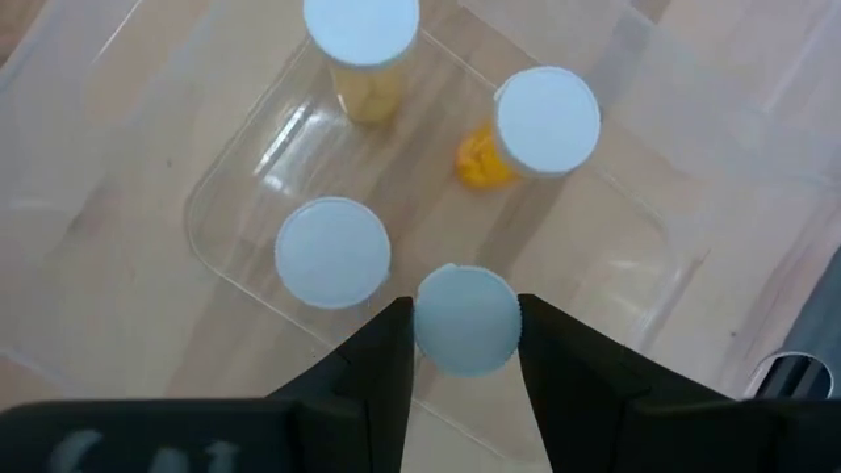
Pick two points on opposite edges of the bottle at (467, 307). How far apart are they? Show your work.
Actual size ≈ 2.5 cm
Endpoints: (467, 266), (467, 376)
Apparent size = 376 − 266 = 110 px
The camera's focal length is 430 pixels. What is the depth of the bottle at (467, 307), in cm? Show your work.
Depth = focal length × actual size ÷ apparent size = 430 × 2.5 ÷ 110 = 9.8 cm
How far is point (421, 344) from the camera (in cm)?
9.9
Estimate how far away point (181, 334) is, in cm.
15.8
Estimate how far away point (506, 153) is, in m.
0.105
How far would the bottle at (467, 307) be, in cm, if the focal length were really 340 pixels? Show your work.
Depth = focal length × actual size ÷ apparent size = 340 × 2.5 ÷ 110 = 7.7 cm
